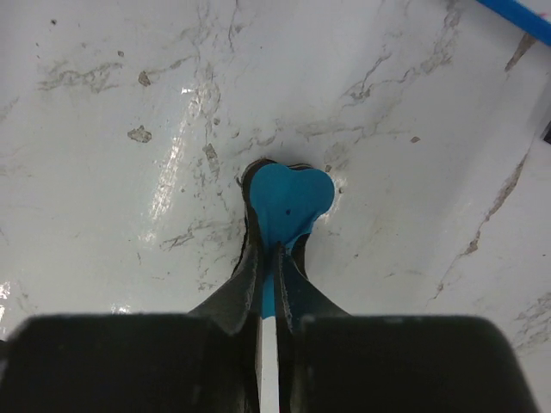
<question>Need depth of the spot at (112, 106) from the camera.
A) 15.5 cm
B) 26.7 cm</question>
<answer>A)</answer>
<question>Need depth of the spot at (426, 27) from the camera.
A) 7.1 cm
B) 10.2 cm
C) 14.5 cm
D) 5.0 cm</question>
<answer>C)</answer>
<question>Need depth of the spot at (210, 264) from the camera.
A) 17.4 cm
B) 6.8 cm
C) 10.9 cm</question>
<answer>A)</answer>
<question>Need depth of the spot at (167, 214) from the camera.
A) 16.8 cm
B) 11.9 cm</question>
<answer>A)</answer>
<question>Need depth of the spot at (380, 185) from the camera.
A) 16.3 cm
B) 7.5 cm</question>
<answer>A)</answer>
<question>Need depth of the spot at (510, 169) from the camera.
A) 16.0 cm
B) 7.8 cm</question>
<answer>A)</answer>
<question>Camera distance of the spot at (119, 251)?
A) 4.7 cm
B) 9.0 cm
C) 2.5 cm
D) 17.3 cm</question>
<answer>D)</answer>
